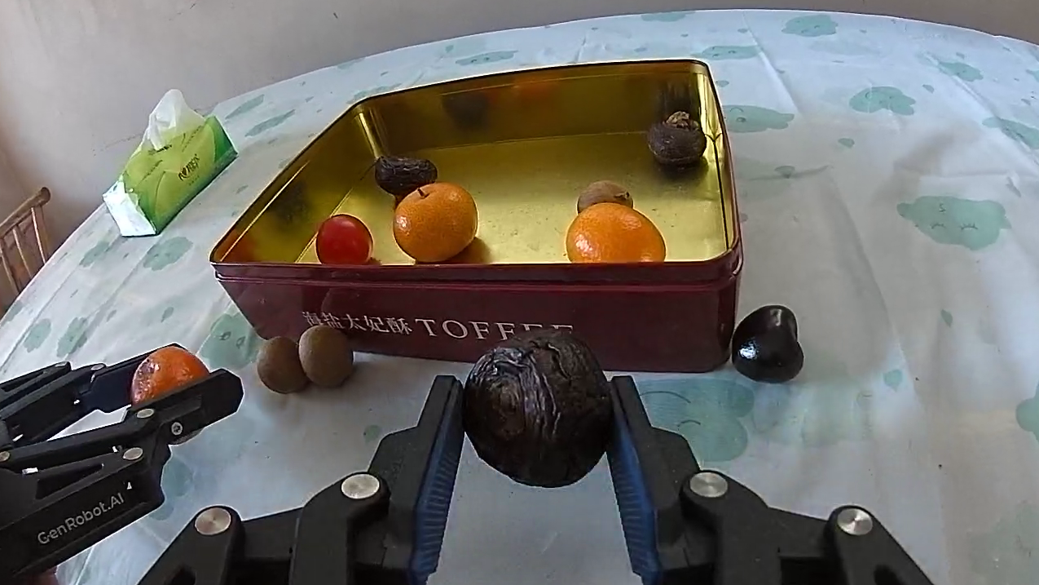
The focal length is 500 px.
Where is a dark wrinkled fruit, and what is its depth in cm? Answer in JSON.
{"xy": [538, 414], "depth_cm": 10.1}
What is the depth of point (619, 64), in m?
0.28
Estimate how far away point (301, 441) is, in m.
0.18
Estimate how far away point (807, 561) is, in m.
0.06
